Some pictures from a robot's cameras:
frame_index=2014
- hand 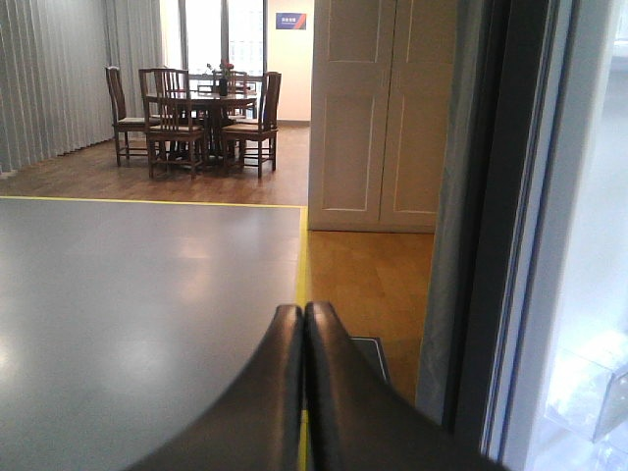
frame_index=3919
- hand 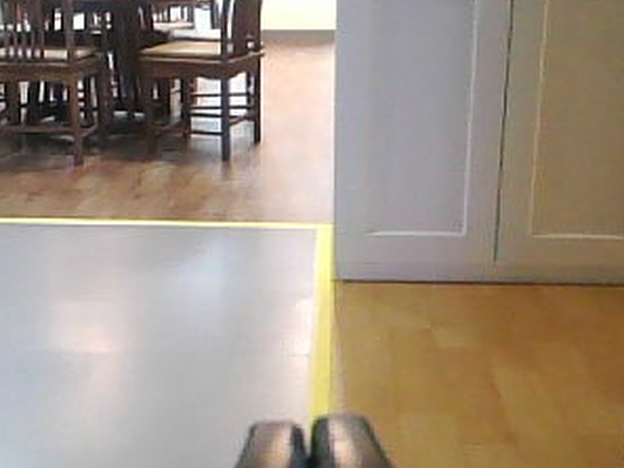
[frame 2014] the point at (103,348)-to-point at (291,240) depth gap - 1.1 m.
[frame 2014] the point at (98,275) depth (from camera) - 2.5 m.
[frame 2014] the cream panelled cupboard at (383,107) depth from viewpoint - 3.0 m.
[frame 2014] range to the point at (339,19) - 2.8 m.
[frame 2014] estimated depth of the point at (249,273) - 2.5 m.
